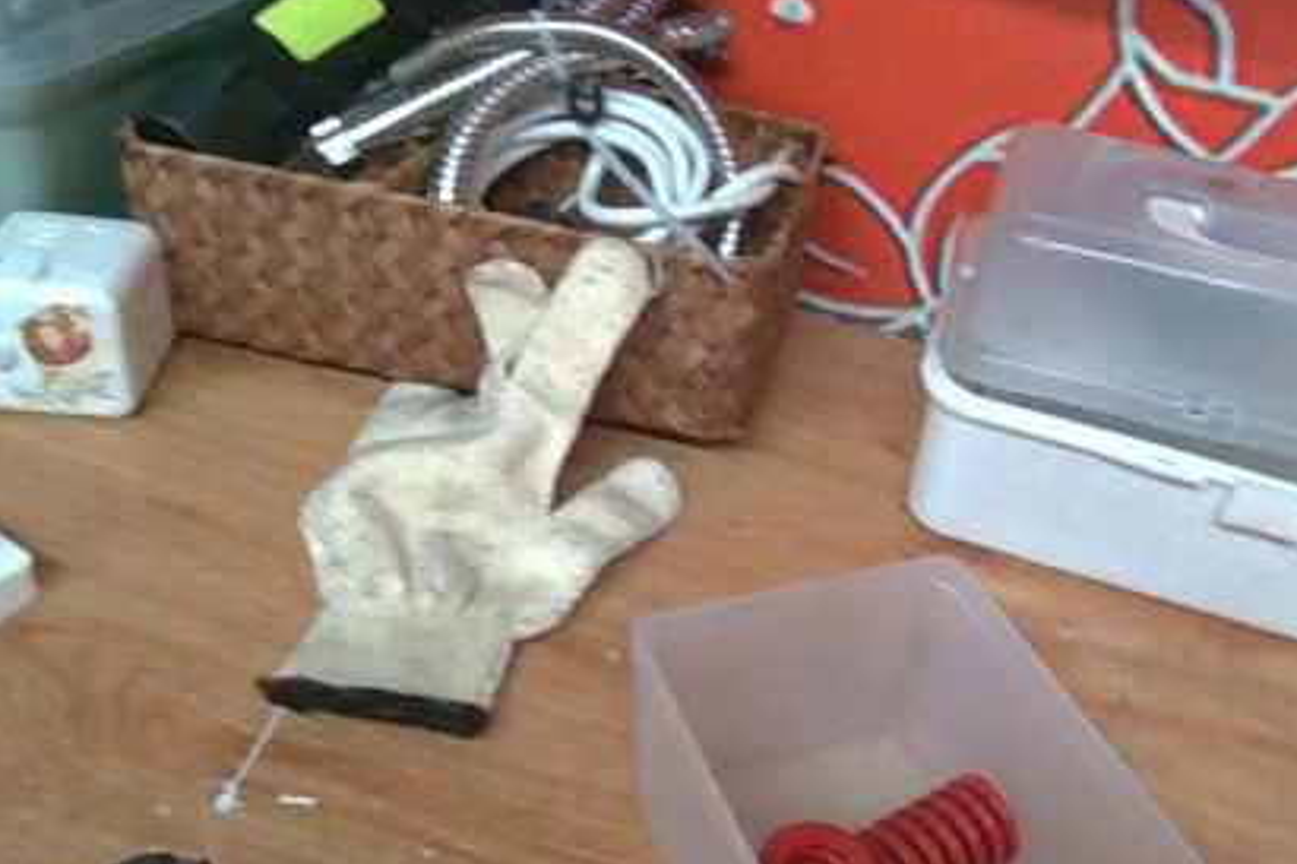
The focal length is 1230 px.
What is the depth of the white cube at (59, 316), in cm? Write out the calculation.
Actual size ~ 7.3 cm
Edges: (52, 409), (67, 216)
Size in pixels = sqrt((67 - 52)**2 + (409 - 216)**2) = 194 px
Distance from the camera = focal length * actual size / size in pixels = 1230 * 7.3 / 194 = 46.3 cm
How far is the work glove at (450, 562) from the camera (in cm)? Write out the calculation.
Actual size ~ 18.1 cm
Edges: (340, 714), (646, 294)
Size in pixels = sqrt((646 - 340)**2 + (714 - 294)**2) = 520 px
Distance from the camera = focal length * actual size / size in pixels = 1230 * 18.1 / 520 = 42.8 cm
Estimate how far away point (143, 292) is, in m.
0.46
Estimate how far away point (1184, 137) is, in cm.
57.4
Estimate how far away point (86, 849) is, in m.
0.33
